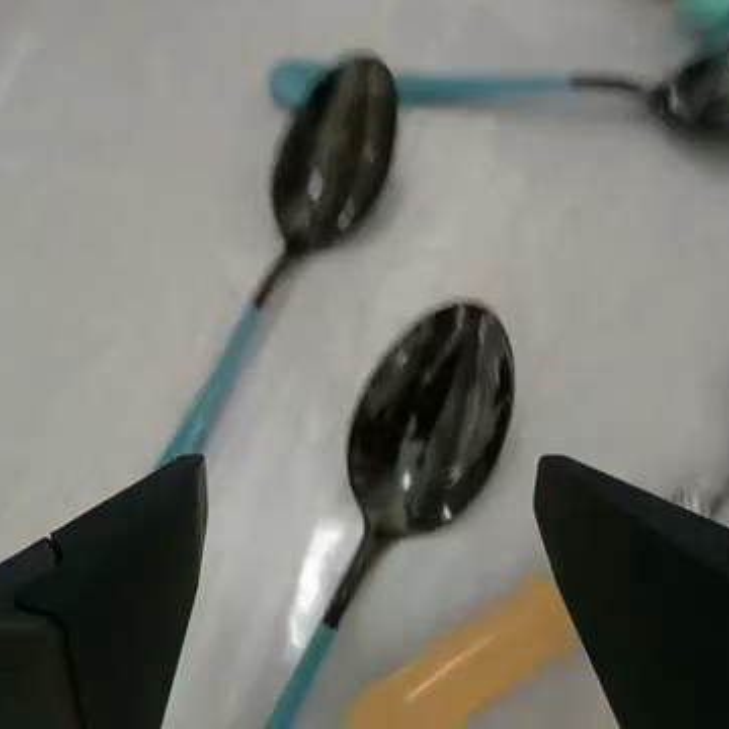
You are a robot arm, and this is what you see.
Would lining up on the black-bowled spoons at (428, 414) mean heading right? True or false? true
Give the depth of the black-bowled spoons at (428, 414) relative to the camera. 17.5 cm
